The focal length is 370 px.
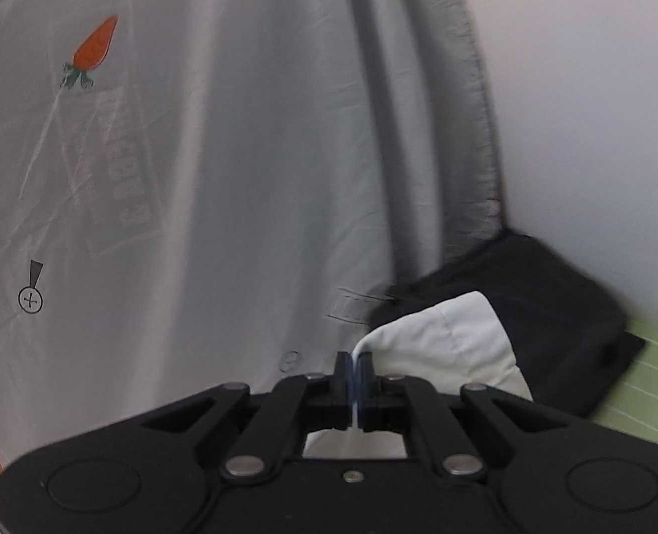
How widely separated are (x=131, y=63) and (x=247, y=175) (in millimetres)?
166

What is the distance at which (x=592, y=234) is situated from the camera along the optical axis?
1.136 ft

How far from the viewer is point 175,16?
27.4cm

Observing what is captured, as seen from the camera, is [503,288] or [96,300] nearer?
[96,300]

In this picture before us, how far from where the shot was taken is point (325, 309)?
44.5 cm

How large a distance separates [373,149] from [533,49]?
0.220 m

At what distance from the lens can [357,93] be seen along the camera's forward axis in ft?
1.232

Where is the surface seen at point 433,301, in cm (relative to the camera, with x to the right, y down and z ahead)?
(10.3, 3.5, 35.7)

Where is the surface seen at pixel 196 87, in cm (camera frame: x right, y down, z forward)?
(-12.9, -17.0, 31.0)

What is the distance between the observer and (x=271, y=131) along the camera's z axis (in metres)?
0.357

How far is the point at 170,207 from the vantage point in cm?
33.5

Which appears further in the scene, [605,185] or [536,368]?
[605,185]

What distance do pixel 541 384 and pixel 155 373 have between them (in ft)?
1.276

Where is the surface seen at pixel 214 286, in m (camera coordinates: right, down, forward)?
(-0.122, 0.021, 0.383)

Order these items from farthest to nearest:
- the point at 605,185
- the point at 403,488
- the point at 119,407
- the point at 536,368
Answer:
the point at 119,407, the point at 605,185, the point at 536,368, the point at 403,488

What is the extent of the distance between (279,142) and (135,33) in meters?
0.190

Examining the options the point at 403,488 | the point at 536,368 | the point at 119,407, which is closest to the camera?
the point at 403,488

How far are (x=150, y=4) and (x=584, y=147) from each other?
458 mm

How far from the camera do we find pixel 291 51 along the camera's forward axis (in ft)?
1.113

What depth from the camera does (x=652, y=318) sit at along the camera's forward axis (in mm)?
306

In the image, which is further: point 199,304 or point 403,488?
point 199,304

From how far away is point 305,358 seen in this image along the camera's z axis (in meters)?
0.454

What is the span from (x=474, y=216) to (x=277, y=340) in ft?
1.020
